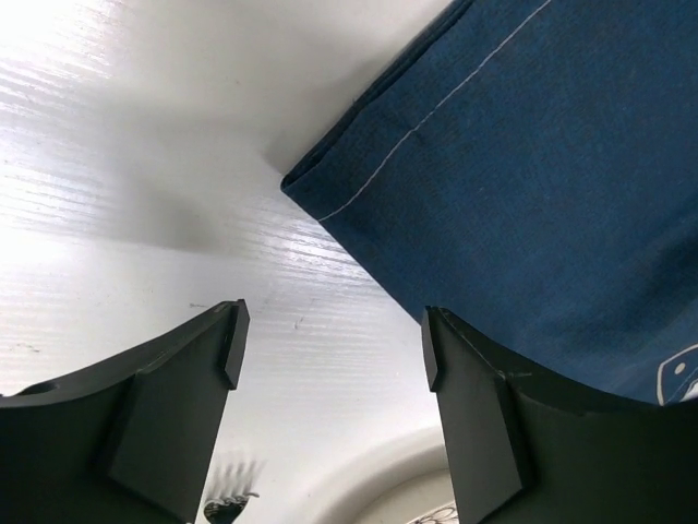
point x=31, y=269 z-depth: 14.1 centimetres.
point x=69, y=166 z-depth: 12.7 centimetres.
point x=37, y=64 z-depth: 11.1 centimetres.
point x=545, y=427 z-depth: 6.1 centimetres.
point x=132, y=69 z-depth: 11.9 centimetres.
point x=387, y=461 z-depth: 30.1 centimetres.
